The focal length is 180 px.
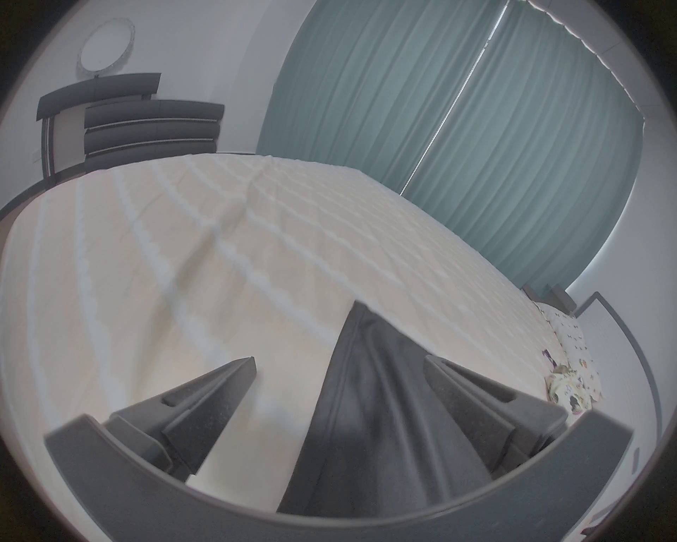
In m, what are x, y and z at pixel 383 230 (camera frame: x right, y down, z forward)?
(0.107, -0.092, 0.409)

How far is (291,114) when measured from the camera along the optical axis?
139.9 centimetres

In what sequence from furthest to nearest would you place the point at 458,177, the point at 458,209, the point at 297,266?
the point at 458,209 > the point at 458,177 > the point at 297,266

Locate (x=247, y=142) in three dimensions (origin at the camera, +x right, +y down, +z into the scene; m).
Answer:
(-0.973, -1.393, 1.607)

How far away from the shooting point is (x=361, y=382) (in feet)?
0.437

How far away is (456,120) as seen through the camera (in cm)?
90.4

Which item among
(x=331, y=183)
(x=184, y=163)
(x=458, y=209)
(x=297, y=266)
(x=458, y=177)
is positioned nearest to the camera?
(x=297, y=266)

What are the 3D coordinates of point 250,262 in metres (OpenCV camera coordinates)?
(-0.091, -0.009, 0.181)

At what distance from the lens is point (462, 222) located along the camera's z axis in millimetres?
1204

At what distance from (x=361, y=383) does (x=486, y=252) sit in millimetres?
1594

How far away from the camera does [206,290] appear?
137 millimetres

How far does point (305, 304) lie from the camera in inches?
6.84

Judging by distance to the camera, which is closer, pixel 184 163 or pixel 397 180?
pixel 184 163

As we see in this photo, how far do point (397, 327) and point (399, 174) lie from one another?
1.404 m

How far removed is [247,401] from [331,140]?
1.766m

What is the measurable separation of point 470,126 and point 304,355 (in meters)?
1.613

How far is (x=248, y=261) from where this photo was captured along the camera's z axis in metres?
0.181

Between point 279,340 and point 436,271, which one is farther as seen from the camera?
point 436,271

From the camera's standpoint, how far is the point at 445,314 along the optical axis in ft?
0.870

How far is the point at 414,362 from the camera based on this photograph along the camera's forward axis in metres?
0.160

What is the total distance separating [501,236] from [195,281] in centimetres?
170.0

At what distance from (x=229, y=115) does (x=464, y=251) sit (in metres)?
2.179

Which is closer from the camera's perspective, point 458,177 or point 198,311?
point 198,311
